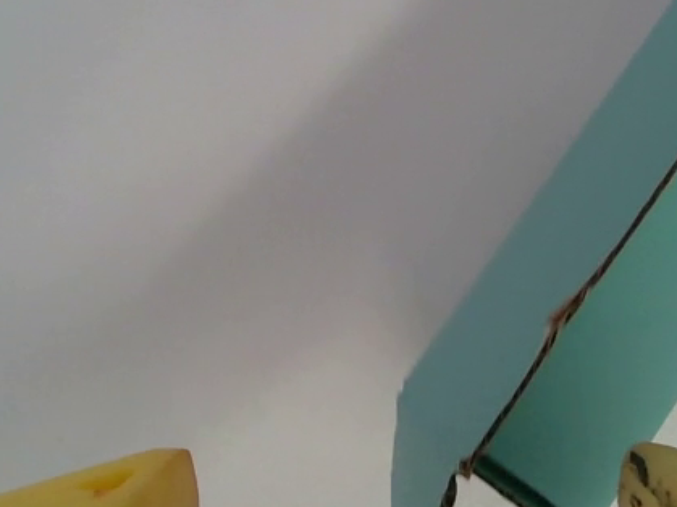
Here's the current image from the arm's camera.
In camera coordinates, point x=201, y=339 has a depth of 24.8 centimetres.
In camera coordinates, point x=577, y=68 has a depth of 23.5 centimetres.
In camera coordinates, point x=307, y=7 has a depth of 25.4 centimetres.
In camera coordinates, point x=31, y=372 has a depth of 25.7 centimetres.
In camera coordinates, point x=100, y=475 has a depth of 8.7 centimetres.
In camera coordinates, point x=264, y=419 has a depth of 24.1 centimetres.
